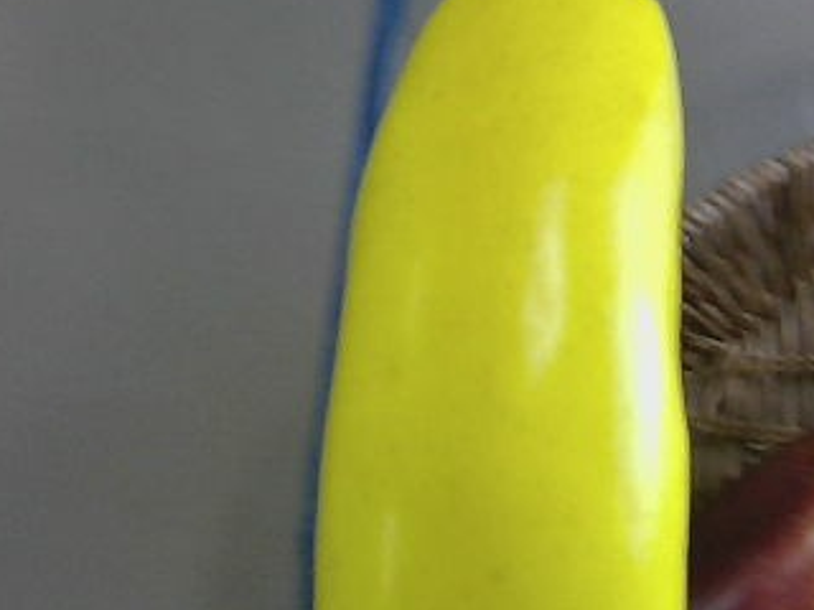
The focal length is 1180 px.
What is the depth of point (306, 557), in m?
0.352
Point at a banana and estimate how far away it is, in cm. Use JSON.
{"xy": [507, 451], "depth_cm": 12.5}
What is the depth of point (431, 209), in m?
0.141
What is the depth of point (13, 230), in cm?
35.6
